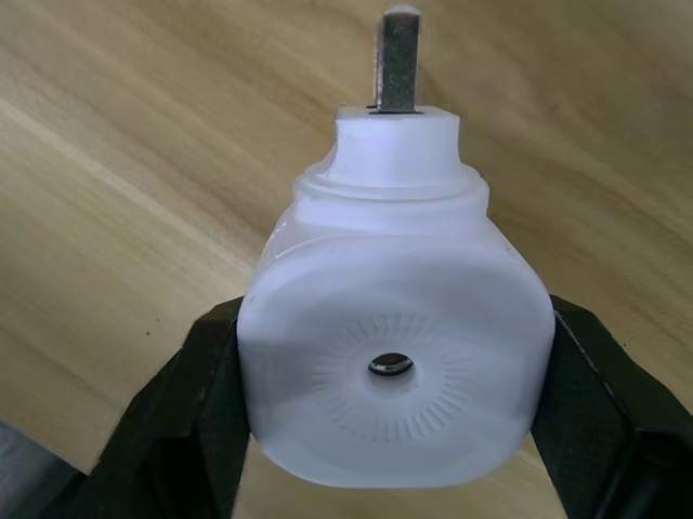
Input: What's the camera depth reading for the point at 415,324?
Output: Around 7.1 cm
Input: What's the camera depth reading for the point at 85,65?
Output: Around 11.7 cm
Input: What's the camera depth reading for the point at 256,398?
Output: Around 7.7 cm
